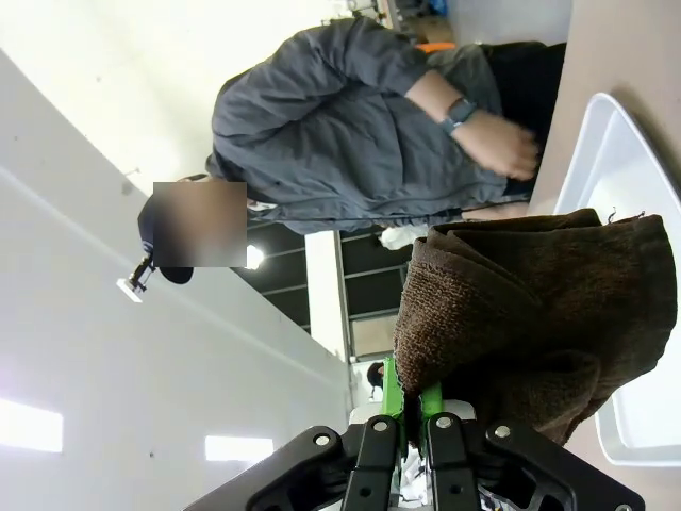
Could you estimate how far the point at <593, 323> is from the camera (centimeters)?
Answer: About 12.7 centimeters
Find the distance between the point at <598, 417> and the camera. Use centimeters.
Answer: About 39.3 centimeters
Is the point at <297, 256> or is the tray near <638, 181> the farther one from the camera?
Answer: The point at <297, 256>
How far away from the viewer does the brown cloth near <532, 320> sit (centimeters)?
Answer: About 12.4 centimeters
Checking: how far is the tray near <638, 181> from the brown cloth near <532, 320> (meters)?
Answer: About 0.299 meters
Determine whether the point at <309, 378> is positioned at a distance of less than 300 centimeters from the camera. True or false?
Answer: False
